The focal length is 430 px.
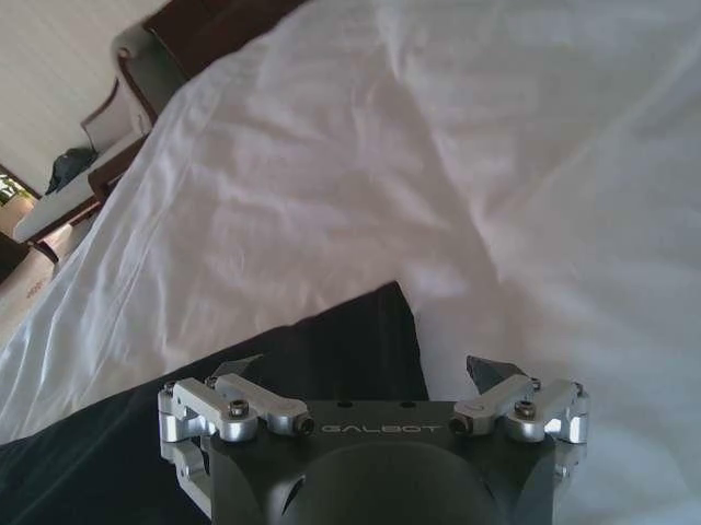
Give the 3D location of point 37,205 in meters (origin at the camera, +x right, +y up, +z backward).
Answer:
(-2.479, 0.486, -3.421)

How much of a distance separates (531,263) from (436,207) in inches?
4.33

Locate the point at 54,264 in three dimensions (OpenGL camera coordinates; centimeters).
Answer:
(-243.6, 1.0, -355.4)

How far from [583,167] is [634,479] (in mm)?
186

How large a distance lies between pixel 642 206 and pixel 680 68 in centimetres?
12.7

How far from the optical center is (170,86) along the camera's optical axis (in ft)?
9.573

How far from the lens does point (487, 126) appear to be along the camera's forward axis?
36.4 centimetres

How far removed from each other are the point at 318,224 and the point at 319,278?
74mm

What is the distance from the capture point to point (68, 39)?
3119mm

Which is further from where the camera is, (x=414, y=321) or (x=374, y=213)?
(x=374, y=213)

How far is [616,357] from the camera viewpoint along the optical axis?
185mm

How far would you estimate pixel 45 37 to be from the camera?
10.185ft

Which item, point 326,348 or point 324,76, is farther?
point 324,76

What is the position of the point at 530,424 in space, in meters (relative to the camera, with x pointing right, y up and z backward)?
(0.052, -0.045, -0.120)

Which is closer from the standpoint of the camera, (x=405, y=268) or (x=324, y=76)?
(x=405, y=268)

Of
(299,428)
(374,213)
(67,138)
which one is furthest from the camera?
(67,138)

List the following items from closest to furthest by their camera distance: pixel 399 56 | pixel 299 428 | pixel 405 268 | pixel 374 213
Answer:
pixel 299 428 → pixel 405 268 → pixel 374 213 → pixel 399 56

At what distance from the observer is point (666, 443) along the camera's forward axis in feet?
0.512

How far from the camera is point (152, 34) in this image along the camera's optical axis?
268.4 cm

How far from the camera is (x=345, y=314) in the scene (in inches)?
11.22

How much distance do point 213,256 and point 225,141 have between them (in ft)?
1.076

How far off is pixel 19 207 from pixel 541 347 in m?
5.960

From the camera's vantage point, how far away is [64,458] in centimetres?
33.9
